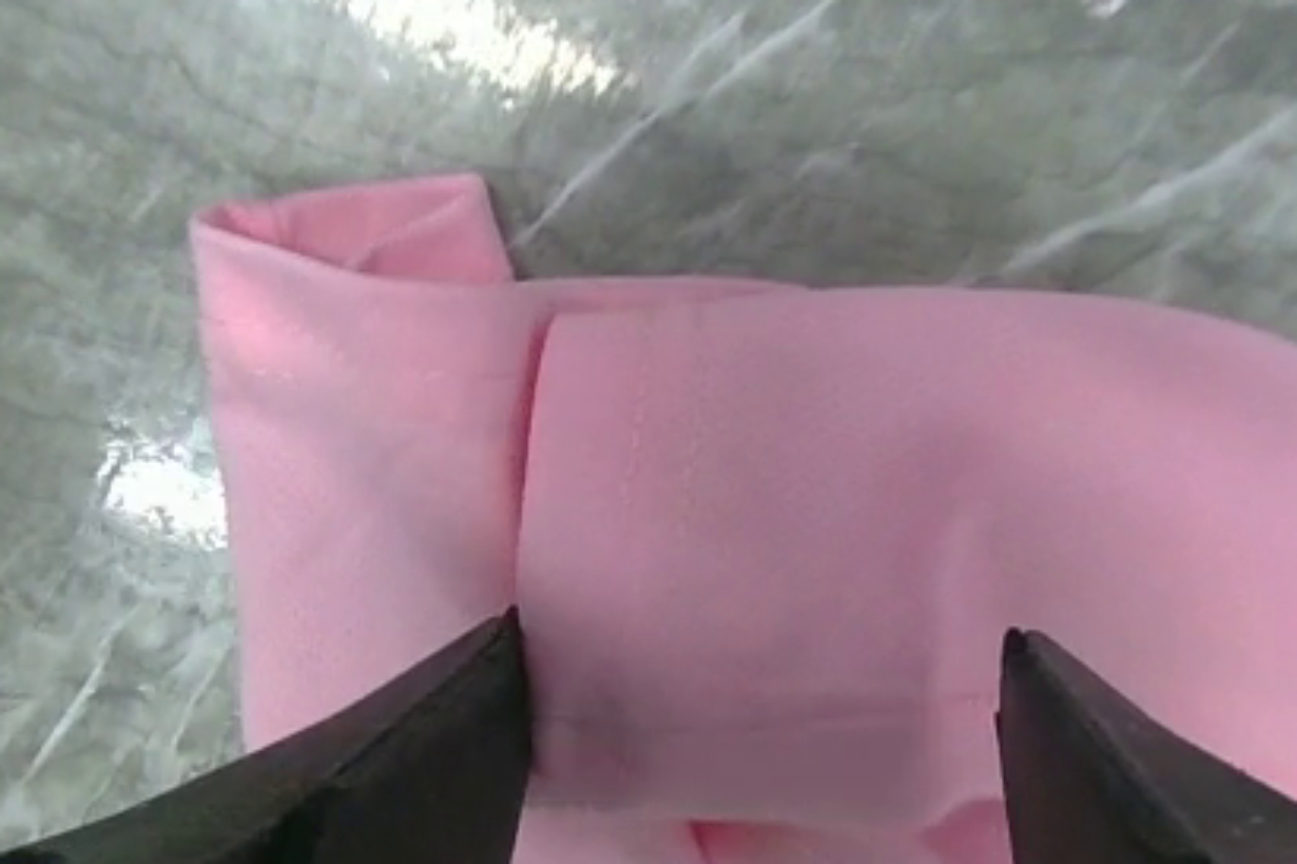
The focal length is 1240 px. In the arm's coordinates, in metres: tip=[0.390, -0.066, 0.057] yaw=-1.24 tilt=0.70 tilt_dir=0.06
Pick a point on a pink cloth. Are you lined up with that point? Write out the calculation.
Pink cloth: pixel (767, 511)
Spot straight below the gripper: (741, 606)
Offset right in the image ≈ 0.003 m
Offset up in the image ≈ 0.013 m
Image right, in the arm's axes = (cos(yaw), sin(yaw)) = (cos(-1.24), sin(-1.24)) = (0.325, -0.946)
Image up, in the arm's axes = (-sin(yaw), cos(yaw)) = (0.946, 0.325)
Move = offset right · image right + offset up · image up = 0.003 · (0.325, -0.946) + 0.013 · (0.946, 0.325) = (0.013, 0.001) m
Target = tip + move = (0.390, -0.066) + (0.013, 0.001) = (0.403, -0.065) m
Length of the move = √(0.013² + 0.001²) = 0.013 m
Lined up (within 0.02 m)? 0.013 < 0.02, so yes
